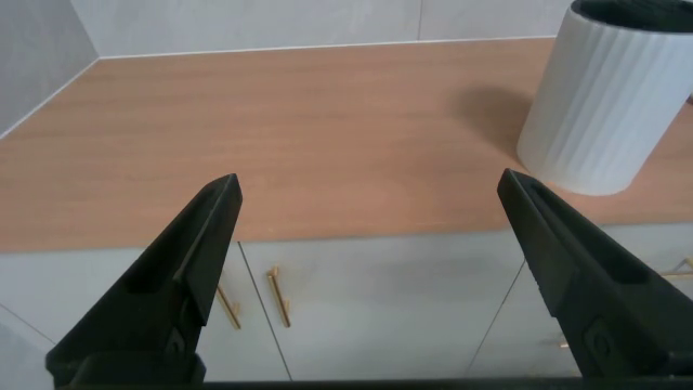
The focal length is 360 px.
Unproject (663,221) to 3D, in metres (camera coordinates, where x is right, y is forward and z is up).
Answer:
(0.386, 0.415, -0.026)

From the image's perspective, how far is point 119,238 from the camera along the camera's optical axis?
0.412 m

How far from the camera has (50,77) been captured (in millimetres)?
694

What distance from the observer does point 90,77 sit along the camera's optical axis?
2.427ft

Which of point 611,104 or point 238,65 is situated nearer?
point 611,104

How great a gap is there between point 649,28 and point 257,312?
0.592 metres

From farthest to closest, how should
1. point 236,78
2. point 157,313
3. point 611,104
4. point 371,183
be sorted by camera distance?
point 236,78
point 371,183
point 611,104
point 157,313

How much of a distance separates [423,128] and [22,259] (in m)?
0.561

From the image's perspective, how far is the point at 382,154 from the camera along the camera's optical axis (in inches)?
20.21

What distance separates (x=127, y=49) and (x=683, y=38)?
973 mm

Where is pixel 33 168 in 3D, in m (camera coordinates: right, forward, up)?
(-0.461, 0.516, 0.046)

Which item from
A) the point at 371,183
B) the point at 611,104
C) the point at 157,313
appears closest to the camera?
the point at 157,313

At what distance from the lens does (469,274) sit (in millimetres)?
495

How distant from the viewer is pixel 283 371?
2.585 ft

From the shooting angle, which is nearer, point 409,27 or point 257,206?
point 257,206

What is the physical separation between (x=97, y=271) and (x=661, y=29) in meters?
0.651

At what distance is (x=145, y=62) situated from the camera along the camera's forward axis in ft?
2.592

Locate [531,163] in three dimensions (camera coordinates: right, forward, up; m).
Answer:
(0.246, 0.455, 0.048)

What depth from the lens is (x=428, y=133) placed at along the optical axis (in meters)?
0.550

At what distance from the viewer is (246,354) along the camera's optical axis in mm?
690

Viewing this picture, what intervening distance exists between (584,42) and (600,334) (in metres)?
0.374

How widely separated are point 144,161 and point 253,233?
23.8 centimetres

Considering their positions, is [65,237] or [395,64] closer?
[65,237]
